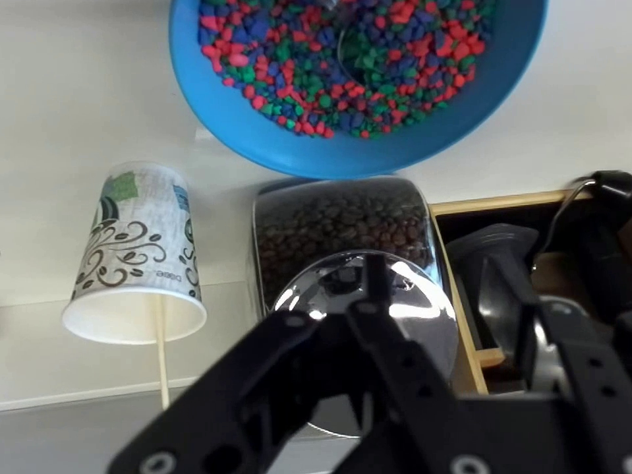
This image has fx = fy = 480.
> How long is the paper cup at (x=138, y=251) from one end to the other in inches? Digits only.
5.2
> How wide is the paper cup at (x=138, y=251), for grasping purposes in inches? Digits only.
3.0
> Depth reading at the paper cup at (x=138, y=251) in inches? Digits only.
12.5
